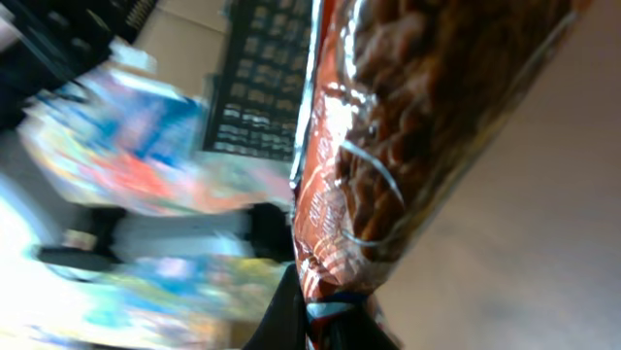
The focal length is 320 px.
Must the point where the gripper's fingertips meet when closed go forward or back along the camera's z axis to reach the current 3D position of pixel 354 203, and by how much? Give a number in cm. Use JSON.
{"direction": "back", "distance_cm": 3.9}

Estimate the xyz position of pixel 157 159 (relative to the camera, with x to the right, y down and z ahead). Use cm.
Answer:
(-53.2, -4.9, 111.3)

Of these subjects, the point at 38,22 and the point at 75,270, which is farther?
the point at 75,270

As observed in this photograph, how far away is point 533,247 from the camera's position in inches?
9.46

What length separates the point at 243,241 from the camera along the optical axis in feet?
1.584

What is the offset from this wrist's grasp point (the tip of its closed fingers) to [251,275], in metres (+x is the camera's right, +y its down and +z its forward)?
(-0.274, 0.466, 1.452)

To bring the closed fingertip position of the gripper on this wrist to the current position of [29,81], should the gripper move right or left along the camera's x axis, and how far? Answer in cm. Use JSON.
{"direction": "left", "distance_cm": 26.1}

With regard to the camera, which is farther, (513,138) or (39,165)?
(39,165)

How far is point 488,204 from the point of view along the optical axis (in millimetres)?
289

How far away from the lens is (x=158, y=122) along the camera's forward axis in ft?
3.385

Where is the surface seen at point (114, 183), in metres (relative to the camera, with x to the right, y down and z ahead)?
(-0.711, 0.035, 1.149)

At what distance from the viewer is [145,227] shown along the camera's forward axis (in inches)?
19.58

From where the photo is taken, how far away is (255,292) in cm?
161.0

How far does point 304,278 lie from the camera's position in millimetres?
67

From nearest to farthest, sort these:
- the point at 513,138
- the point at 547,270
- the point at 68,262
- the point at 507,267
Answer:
the point at 547,270 < the point at 507,267 < the point at 513,138 < the point at 68,262

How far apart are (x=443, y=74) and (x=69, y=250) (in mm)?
570

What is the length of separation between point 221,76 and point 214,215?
0.713 feet

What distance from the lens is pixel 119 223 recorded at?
0.500m

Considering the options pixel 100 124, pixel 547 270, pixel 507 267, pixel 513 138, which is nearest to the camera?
pixel 547 270

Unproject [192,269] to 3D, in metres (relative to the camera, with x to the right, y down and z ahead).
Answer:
(-0.539, 0.450, 1.470)

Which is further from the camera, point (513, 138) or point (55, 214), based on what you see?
point (55, 214)

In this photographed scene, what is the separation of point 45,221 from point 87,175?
2.632ft

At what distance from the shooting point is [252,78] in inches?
18.35

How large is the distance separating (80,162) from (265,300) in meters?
1.072

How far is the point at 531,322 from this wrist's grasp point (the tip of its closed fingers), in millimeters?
224

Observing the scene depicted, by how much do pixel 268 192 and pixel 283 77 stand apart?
0.824 meters
